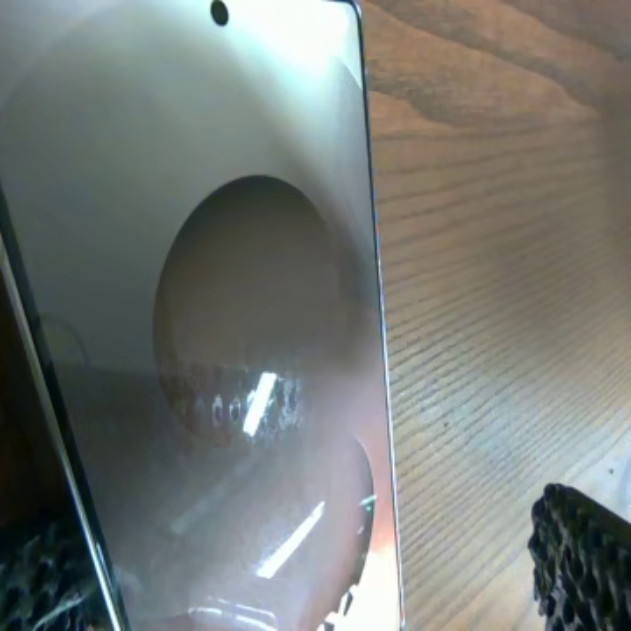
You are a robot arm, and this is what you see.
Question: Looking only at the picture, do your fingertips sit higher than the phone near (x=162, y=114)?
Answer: no

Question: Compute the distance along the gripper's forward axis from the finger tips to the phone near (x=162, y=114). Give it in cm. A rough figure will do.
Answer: around 2 cm

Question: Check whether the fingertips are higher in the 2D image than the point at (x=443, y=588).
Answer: yes

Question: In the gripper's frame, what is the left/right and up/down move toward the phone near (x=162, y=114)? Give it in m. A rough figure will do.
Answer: left by 0.02 m, up by 0.06 m

